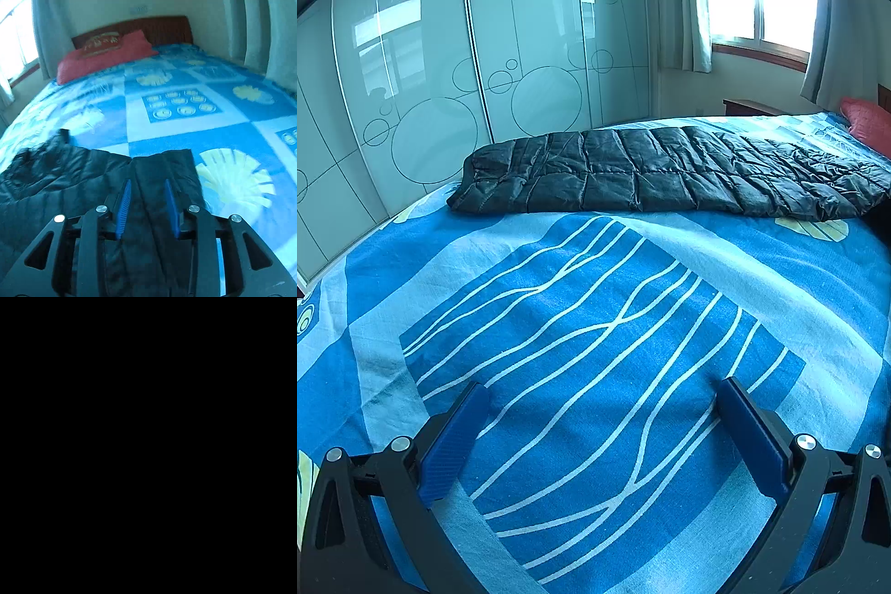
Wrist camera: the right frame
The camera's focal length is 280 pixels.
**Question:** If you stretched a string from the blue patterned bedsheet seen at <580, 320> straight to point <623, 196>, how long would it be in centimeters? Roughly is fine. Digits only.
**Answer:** 10

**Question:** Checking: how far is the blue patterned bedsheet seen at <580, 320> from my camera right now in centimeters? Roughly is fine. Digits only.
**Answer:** 13

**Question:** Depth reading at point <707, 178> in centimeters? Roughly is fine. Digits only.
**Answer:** 19

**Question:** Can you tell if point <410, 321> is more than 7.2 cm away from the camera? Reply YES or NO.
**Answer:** YES

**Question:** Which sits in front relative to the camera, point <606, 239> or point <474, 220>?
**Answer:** point <606, 239>

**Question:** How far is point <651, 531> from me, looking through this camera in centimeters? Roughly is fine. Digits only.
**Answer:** 7

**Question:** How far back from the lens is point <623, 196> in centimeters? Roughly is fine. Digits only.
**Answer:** 18

